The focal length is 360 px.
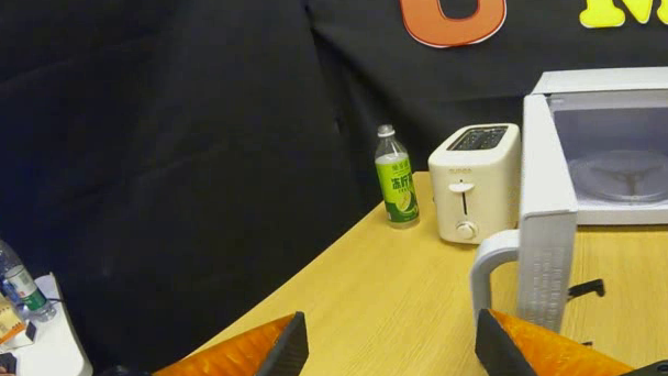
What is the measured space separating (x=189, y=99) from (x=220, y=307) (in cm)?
57.6

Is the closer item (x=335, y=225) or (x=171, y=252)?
(x=171, y=252)

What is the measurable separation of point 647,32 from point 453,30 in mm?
476

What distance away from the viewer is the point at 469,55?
71.6cm

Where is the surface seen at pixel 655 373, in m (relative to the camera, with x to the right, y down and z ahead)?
(0.086, 0.065, 0.054)

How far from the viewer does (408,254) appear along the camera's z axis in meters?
0.53

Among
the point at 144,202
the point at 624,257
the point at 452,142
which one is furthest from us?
the point at 144,202

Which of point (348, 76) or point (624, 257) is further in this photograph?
point (348, 76)

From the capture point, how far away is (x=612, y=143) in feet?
1.62

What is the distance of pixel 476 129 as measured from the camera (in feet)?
1.90

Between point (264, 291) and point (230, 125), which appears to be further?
point (264, 291)

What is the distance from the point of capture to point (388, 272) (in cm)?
49.9

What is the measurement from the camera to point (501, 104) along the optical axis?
726 mm

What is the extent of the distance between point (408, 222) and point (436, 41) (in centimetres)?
49.7

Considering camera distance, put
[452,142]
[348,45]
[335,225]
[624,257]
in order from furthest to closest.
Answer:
[335,225], [348,45], [452,142], [624,257]

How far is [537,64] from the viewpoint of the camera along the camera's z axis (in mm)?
649

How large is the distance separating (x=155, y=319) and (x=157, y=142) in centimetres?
48.4

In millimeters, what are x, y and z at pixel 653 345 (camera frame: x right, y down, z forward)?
(305, 196, 208)

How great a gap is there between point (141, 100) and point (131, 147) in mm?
115

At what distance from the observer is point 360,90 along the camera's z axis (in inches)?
35.12

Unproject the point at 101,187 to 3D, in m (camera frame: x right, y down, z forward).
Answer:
(-0.518, 0.009, 0.652)

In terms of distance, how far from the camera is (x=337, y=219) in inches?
38.87

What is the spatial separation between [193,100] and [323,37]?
385 millimetres
